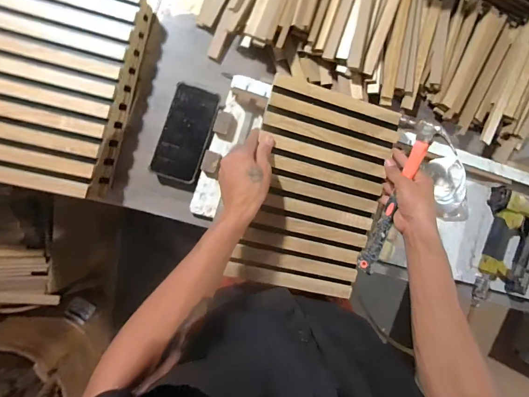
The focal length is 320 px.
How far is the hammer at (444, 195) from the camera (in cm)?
52.9
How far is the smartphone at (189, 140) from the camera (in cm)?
55.5
